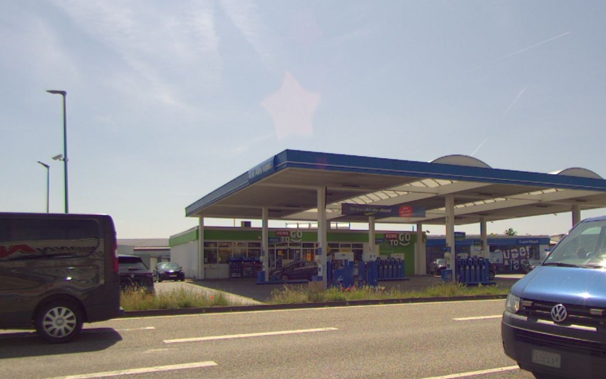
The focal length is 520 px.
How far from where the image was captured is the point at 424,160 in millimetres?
23427

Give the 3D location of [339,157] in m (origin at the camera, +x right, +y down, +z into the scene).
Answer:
(1.52, -1.27, 21.69)

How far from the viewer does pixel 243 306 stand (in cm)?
1119

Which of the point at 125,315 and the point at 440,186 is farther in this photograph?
the point at 440,186

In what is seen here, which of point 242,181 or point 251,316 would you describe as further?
point 242,181

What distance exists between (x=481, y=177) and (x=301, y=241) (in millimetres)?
19591

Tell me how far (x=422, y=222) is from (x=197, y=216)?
20483 mm

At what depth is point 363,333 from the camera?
7.91 m

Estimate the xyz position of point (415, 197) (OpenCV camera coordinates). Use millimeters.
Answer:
(6362, 448, 29198)

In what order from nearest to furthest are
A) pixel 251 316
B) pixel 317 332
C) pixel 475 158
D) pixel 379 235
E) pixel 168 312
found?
pixel 317 332
pixel 251 316
pixel 168 312
pixel 475 158
pixel 379 235

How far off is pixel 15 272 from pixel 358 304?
22.3ft

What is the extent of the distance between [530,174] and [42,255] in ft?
77.7

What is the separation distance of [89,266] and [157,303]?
47.2 inches

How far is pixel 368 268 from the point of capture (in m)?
26.8

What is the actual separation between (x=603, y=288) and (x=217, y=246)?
36.0m

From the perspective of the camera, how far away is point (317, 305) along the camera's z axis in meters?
11.5

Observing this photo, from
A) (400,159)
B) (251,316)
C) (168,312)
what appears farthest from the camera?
(400,159)

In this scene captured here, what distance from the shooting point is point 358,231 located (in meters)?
44.6

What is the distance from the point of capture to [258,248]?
40349 mm

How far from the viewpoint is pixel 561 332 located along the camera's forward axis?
18.4 feet

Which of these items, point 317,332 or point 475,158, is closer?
point 317,332

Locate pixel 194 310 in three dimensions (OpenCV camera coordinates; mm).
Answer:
(-2165, 2333, 10393)

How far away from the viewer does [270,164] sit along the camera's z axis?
2250 centimetres
